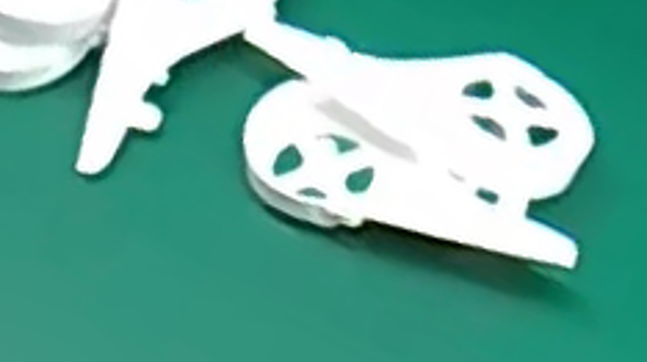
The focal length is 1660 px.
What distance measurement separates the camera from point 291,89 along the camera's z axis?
461 mm

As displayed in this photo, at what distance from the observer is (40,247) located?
451 millimetres

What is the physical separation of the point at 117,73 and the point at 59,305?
0.067 meters

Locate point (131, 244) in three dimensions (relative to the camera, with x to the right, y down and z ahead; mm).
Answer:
(-52, 17, 451)

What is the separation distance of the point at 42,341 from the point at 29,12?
0.095m

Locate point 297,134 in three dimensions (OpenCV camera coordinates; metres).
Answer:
(-0.007, -0.013, 0.457)

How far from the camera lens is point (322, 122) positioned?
45.8 centimetres

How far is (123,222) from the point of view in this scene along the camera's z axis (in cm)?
45.4

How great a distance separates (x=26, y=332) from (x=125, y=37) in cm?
8.8

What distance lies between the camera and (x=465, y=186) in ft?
1.431

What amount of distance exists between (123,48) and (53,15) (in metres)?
0.022

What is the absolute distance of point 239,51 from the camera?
466 millimetres

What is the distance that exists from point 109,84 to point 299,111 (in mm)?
54

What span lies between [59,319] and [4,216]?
0.114 ft

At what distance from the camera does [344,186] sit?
45.1 cm

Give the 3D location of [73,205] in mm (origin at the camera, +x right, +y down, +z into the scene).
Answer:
(-69, 7, 455)

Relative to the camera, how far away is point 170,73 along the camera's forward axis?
46.3cm

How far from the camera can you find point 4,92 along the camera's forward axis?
1.548 ft
